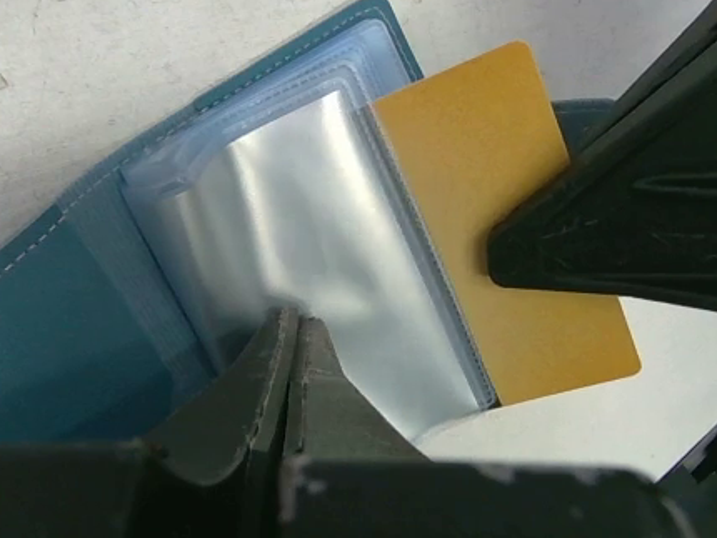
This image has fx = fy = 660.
**Distance from camera to the surface at column 340, row 17 minus distance to the surface at column 671, row 219: what is it?
Options: 5.0 cm | 2.9 cm | 14.2 cm | 8.4 cm**
2.9 cm

**Which object lies further away from the lens, the surface at column 466, row 24 or the surface at column 2, row 15?
Options: the surface at column 466, row 24 | the surface at column 2, row 15**
the surface at column 466, row 24

**Give an estimate of the distance between the surface at column 312, row 172 and the surface at column 322, row 117. (in centimeters)**
1.2 cm

**How far back from the lens is the surface at column 594, row 370?
Options: 23.2 cm | 15.7 cm | 34.1 cm | 50.3 cm**
15.7 cm

**Let me know the depth of the surface at column 312, row 172.
Options: 60.5 cm | 14.6 cm | 123.1 cm | 29.7 cm**
14.6 cm

